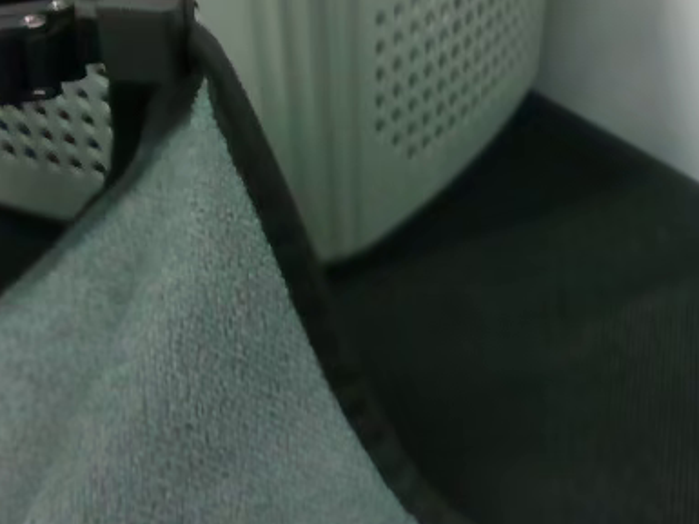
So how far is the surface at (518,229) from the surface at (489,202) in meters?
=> 0.023
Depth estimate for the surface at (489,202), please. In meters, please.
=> 0.471
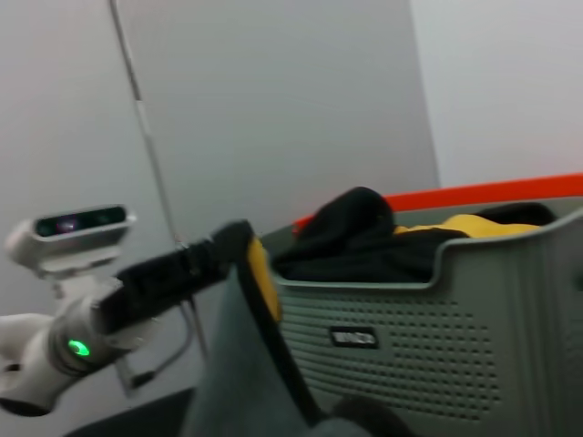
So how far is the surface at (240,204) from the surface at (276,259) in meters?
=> 0.181
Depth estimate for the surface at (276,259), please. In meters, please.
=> 0.587
